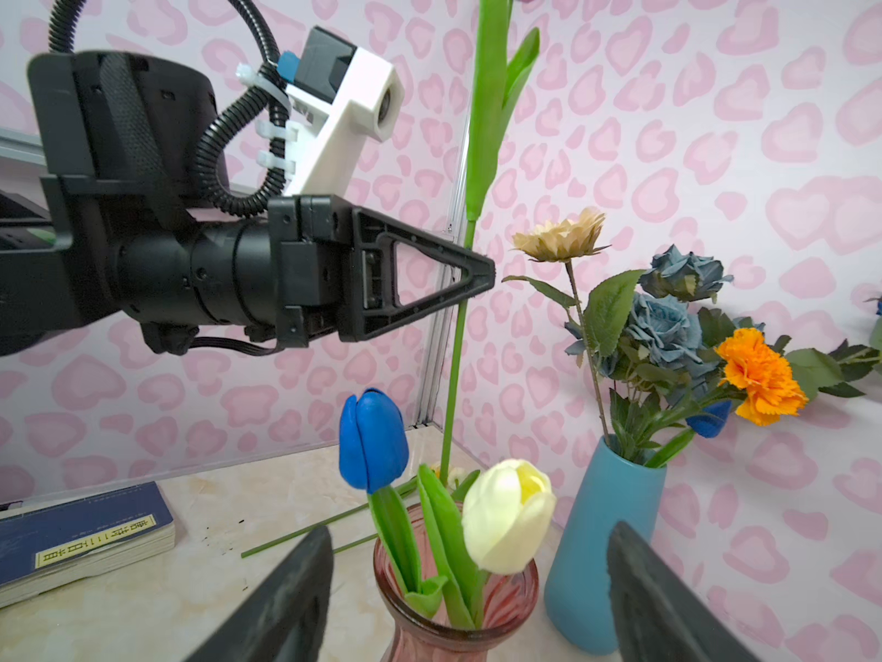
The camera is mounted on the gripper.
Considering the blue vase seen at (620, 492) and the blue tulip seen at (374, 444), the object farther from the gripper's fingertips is the blue vase.
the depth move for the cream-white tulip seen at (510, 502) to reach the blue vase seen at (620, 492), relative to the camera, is farther
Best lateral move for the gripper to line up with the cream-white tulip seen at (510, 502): right.
